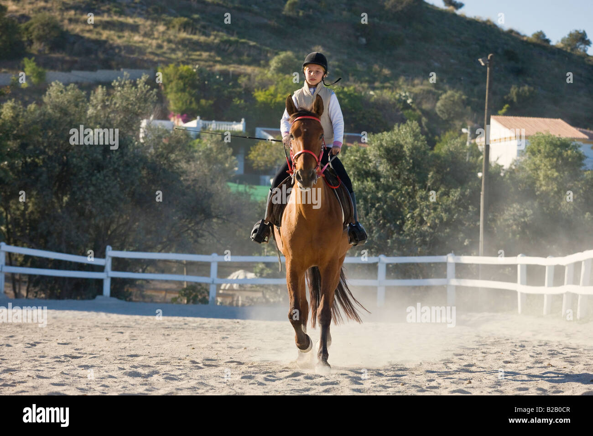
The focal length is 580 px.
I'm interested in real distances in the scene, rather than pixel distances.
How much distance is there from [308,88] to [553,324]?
7.19m

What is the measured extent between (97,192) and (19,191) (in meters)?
2.36

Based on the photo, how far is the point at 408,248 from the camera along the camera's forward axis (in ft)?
68.0

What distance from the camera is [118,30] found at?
74.8 meters

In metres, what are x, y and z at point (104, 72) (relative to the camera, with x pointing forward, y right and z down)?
(60.03, -20.00, -15.12)

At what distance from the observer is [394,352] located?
790cm

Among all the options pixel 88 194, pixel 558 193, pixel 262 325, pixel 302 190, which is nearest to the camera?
pixel 302 190

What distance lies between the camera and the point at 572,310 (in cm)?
1138

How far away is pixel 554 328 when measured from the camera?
1029 centimetres

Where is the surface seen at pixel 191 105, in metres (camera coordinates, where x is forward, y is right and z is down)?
(57.56, -10.44, -11.26)

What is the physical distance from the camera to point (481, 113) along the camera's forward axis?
70.9 metres

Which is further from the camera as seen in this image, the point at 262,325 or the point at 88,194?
the point at 88,194

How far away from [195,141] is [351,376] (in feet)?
133

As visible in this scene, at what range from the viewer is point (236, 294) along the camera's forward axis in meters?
24.4

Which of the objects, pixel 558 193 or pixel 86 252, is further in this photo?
pixel 558 193

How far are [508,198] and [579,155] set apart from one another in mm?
8438

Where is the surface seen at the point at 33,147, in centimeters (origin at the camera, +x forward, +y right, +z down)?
(1705, -777, -208)

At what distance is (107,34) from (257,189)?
45.2 meters

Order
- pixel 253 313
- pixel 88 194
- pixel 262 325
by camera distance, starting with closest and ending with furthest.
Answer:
pixel 262 325
pixel 253 313
pixel 88 194

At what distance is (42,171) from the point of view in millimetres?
17125

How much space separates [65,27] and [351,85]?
119 ft

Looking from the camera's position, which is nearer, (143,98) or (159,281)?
(143,98)

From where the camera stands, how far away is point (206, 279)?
584 inches
